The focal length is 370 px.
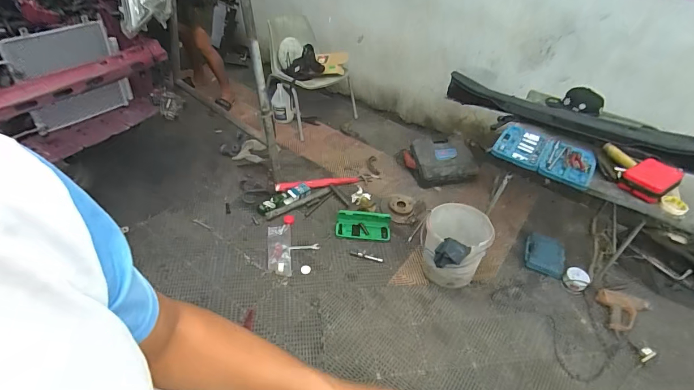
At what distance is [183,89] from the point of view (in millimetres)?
2334

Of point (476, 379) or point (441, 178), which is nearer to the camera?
point (476, 379)

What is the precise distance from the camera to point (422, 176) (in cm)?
229.7

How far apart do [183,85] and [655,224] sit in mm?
2964

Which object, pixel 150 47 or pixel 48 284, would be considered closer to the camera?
pixel 48 284

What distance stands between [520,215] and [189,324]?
83.82 inches

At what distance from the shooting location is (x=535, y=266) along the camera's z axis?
1907 millimetres

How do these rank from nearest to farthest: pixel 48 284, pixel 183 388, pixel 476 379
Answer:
1. pixel 48 284
2. pixel 183 388
3. pixel 476 379

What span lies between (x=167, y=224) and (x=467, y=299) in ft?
5.083

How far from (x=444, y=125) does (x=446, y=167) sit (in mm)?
590

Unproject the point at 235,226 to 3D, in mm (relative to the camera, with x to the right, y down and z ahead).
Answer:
(-592, 170, 1962)

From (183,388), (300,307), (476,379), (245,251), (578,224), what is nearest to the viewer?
(183,388)

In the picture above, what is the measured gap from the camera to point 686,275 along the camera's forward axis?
1.868 meters

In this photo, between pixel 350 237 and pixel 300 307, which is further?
pixel 350 237

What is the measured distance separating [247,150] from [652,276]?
2350mm

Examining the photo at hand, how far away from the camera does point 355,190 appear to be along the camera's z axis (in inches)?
91.11

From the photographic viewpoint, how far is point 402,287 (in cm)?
176.3

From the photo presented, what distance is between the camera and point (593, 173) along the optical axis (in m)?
1.493

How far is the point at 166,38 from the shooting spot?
1873 mm

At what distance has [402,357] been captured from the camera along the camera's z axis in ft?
5.031

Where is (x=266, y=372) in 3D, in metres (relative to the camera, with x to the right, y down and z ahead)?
(-0.097, 0.212, 0.441)

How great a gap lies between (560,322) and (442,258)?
0.581 meters

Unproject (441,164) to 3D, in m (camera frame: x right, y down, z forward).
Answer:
(0.588, -0.189, 2.300)
